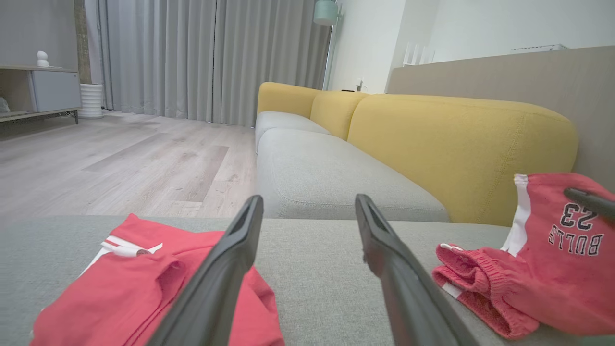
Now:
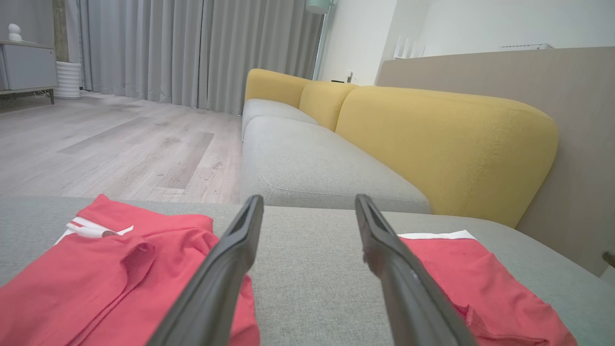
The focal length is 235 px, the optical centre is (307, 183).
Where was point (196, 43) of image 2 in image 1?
[209, 60]
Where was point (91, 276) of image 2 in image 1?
[128, 293]
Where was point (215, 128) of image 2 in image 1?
[230, 141]
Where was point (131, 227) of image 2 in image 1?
[161, 244]
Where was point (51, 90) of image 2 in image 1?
[75, 111]
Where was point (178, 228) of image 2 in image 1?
[205, 245]
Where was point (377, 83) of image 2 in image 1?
[388, 91]
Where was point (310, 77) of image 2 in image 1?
[320, 87]
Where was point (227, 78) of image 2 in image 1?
[240, 92]
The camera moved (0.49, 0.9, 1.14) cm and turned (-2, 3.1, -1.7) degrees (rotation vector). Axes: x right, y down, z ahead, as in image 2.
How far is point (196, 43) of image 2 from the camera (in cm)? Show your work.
In image 1: (209, 60)
Lens distortion: small
Corrected for the turn = (209, 60) rotated by (2, -3.1, 1.7) degrees = (196, 43)
Shift in x = 196 - 196 = 0 px, too small to triangulate
Depth ≈ 295.0 cm
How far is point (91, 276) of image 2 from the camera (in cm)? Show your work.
In image 1: (128, 293)
Lens distortion: too large to triangulate
Depth ≈ 17.3 cm
